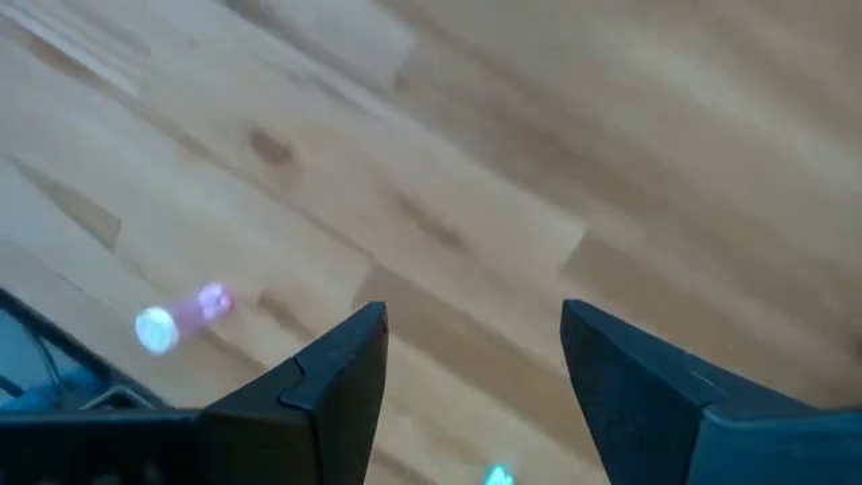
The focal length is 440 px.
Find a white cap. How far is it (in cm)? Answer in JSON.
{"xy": [156, 330], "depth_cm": 27.2}
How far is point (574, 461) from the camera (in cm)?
29.9
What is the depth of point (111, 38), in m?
0.298
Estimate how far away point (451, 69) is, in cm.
25.3
